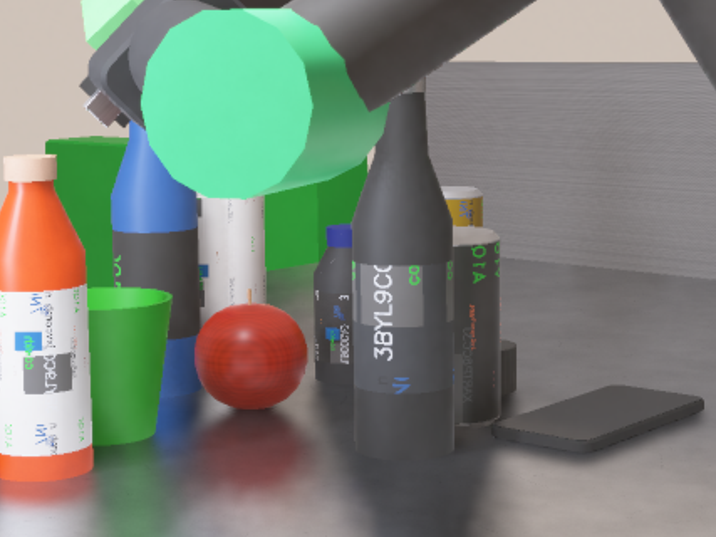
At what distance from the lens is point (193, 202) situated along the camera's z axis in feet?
3.837

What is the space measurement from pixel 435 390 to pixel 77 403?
208 millimetres

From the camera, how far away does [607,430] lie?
1.029 metres

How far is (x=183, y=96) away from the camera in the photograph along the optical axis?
70.5 centimetres

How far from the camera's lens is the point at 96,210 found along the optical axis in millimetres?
2600

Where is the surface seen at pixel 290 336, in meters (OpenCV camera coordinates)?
(-0.044, 0.045, 1.110)

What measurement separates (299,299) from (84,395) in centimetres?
61.0

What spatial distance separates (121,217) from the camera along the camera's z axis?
3.798ft

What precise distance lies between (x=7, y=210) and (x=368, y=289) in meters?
0.213

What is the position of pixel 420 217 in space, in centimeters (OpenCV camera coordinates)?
(3.6, -3.0, 97.8)

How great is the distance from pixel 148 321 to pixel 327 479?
0.519 ft

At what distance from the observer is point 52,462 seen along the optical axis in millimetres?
957

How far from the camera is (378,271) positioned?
0.983 m

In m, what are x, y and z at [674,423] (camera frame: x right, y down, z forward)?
(0.199, 0.098, 1.078)

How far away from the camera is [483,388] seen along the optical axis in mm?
1065

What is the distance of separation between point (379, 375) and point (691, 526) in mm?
212

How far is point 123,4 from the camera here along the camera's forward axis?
35.74 inches
